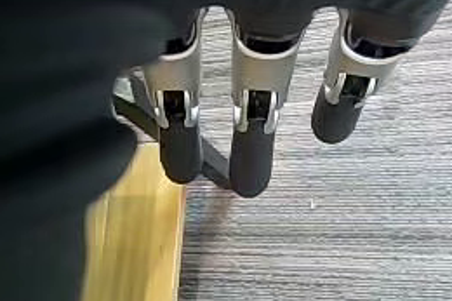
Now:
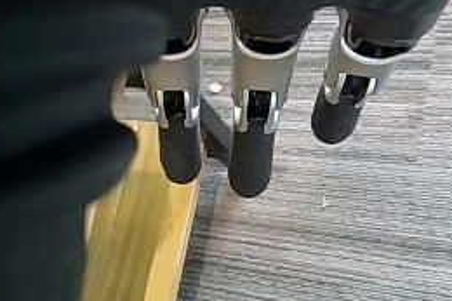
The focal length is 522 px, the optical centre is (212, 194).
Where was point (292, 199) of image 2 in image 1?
[280, 204]
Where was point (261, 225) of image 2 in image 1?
[252, 234]
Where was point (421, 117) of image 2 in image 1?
[397, 107]
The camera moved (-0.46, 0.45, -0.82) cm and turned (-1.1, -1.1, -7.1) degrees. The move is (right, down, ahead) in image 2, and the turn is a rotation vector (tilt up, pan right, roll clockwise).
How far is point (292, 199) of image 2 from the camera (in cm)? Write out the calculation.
Match in image 1: (280, 204)
Lens distortion: small
Without the rotation = (280, 204) rotated by (1.1, 1.1, 7.1) degrees = (289, 203)
Disparity in y = 203 − 199 = 4 px, too small to triangulate
Depth by eye ≈ 60.4 cm
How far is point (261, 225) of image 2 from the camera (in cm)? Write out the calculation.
Match in image 1: (252, 234)
Lens distortion: small
Without the rotation = (252, 234) rotated by (1.1, 1.1, 7.1) degrees = (257, 229)
Disparity in x = 257 − 261 = -4 px, too small to triangulate
Depth by eye ≈ 61.0 cm
